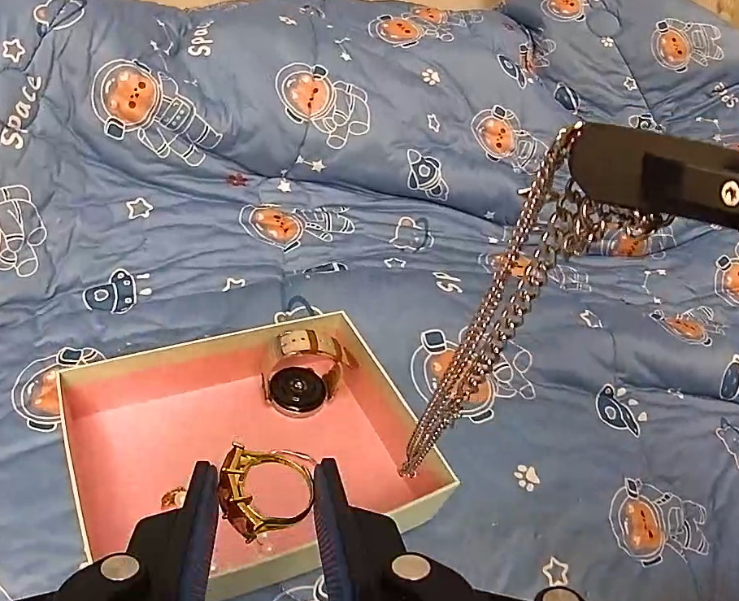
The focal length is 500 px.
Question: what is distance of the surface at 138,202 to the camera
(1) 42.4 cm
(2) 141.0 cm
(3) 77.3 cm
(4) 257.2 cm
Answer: (1)

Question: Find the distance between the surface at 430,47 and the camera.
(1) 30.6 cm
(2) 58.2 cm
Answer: (2)

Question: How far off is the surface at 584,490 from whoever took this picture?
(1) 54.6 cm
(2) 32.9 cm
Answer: (2)

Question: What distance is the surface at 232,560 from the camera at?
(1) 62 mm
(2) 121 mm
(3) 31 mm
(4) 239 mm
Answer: (4)

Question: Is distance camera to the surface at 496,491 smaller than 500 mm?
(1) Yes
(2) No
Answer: (1)

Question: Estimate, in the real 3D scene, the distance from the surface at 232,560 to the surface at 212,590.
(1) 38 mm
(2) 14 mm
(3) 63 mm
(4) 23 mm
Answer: (1)

